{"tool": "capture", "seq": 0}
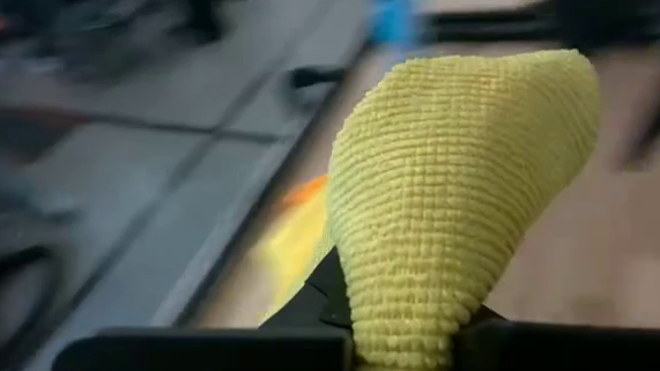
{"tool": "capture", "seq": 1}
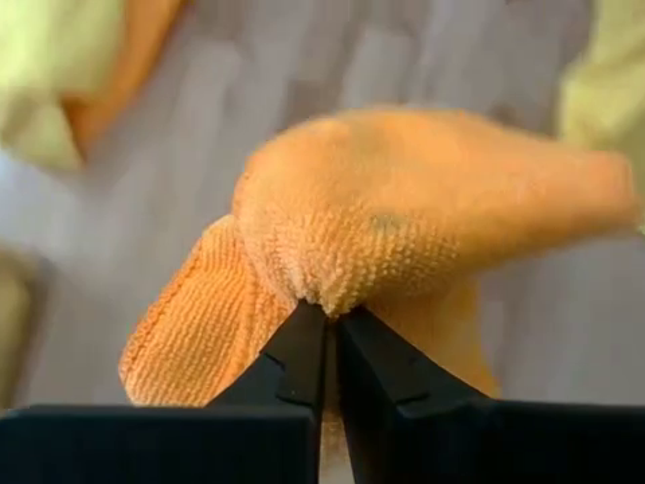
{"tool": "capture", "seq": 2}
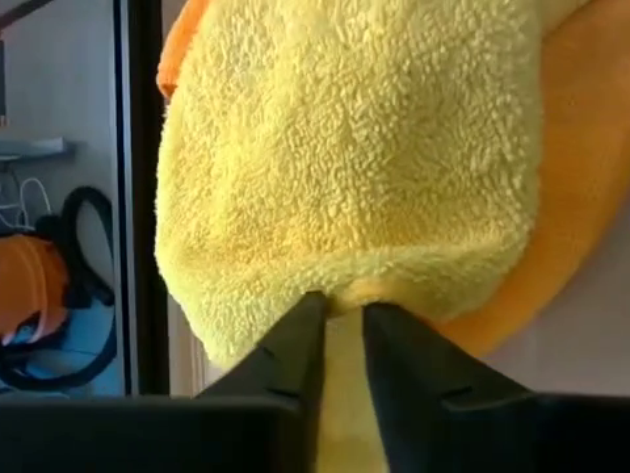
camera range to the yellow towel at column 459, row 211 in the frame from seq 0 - 6.8 centimeters
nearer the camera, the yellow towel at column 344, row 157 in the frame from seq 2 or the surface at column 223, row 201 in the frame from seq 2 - the yellow towel at column 344, row 157 in the frame from seq 2
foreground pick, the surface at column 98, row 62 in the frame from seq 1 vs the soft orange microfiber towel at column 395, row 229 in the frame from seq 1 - the soft orange microfiber towel at column 395, row 229 in the frame from seq 1
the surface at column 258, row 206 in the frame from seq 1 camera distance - 12.0 centimeters
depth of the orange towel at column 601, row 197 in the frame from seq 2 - 11.1 centimeters
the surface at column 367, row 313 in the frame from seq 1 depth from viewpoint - 9.5 centimeters
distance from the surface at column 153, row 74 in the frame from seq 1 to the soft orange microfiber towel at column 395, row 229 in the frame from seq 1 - 29.5 centimeters
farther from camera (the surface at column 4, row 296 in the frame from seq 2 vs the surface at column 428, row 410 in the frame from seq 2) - the surface at column 4, row 296 in the frame from seq 2
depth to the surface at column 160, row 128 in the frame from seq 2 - 22.3 centimeters
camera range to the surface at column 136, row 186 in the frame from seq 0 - 214.1 centimeters
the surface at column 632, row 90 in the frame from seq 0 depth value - 43.8 centimeters
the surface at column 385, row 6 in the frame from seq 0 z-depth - 49.0 centimeters
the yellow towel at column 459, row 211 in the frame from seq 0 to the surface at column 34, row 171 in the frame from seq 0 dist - 320.1 centimeters
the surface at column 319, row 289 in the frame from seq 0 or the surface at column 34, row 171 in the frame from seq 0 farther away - the surface at column 34, row 171 in the frame from seq 0
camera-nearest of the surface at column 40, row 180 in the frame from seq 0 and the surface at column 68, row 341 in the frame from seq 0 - the surface at column 68, row 341 in the frame from seq 0
